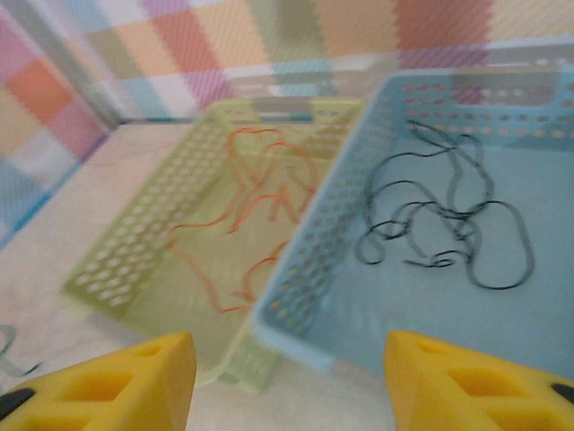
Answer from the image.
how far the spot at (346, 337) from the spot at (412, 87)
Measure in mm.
approximately 248 millimetres
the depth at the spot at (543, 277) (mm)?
approximately 265 millimetres
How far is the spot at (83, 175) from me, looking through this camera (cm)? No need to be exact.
approximately 63 centimetres
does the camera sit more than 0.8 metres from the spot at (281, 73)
no
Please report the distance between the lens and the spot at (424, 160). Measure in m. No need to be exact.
approximately 0.37 metres
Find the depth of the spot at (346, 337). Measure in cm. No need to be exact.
approximately 29 centimetres
